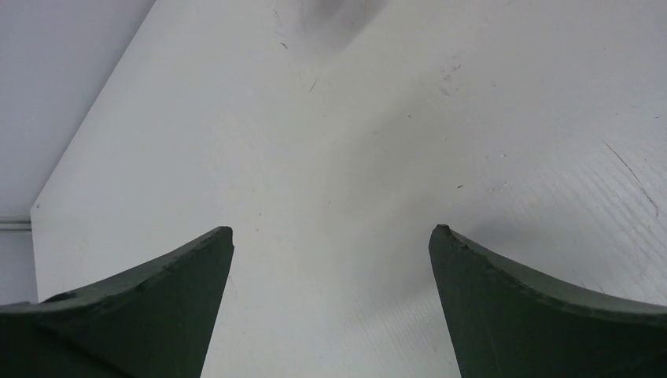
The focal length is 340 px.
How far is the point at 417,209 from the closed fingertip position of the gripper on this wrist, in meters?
0.14

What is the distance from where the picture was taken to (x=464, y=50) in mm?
254

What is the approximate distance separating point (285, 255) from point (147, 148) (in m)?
0.31

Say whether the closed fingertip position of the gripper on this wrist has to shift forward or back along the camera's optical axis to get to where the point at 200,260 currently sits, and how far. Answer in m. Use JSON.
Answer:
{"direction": "back", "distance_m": 0.035}

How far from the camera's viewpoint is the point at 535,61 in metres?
0.23

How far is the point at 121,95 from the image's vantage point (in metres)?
0.57

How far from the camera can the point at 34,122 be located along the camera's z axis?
64.4 centimetres

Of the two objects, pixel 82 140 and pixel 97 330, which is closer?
pixel 97 330

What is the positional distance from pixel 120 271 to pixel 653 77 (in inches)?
24.99

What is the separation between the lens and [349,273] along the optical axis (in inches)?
11.61

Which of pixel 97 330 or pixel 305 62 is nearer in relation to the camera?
pixel 97 330

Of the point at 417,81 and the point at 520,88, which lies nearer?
the point at 520,88

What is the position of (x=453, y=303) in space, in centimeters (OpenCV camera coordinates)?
(4.4, 4.1, 12.1)

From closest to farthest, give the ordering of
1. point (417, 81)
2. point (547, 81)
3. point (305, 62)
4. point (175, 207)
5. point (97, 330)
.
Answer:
point (97, 330), point (547, 81), point (417, 81), point (305, 62), point (175, 207)

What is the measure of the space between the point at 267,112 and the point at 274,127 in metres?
0.02

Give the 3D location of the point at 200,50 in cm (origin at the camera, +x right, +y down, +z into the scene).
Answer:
(-17.4, -18.6, 45.1)

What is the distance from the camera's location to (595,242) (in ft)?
0.66

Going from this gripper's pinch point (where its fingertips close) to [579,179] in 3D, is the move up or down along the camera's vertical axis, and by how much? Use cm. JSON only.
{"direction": "up", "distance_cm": 2.4}

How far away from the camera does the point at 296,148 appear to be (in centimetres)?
34.2

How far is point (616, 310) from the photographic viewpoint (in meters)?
0.06

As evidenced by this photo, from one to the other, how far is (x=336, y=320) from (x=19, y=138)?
29.33 inches

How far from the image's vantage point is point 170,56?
1.620ft

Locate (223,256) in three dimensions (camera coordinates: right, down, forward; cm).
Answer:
(-4.4, 2.7, 13.9)

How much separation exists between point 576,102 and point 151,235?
1.653ft

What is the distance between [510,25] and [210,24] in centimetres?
36.8

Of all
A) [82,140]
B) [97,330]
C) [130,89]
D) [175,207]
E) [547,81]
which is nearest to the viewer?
[97,330]

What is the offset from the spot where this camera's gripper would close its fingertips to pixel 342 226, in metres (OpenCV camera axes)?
(0.011, 0.014, 0.154)
